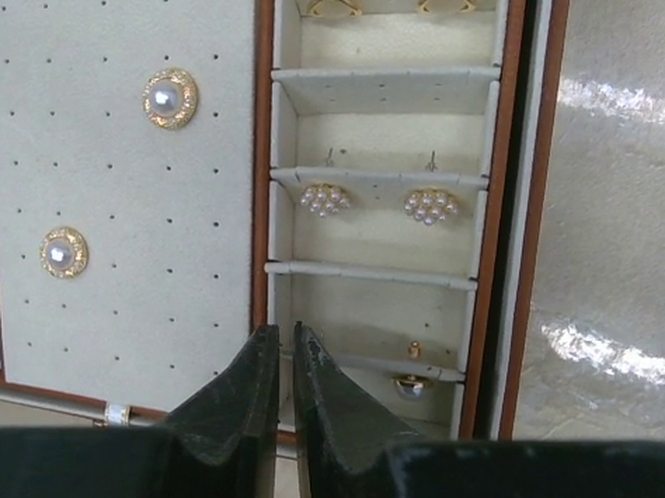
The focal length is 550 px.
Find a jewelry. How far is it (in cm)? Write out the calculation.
Position in the image: (170, 93)
Edge pixels: (170, 69), (170, 129)
Apparent size = 129 - 69 = 60 px
Actual size ≈ 1.5 cm
Depth = focal length × actual size / apparent size = 550 × 1.5 / 60 = 13.8 cm
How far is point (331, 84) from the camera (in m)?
0.136
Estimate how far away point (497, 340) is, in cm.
14.1
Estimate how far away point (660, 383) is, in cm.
18.3
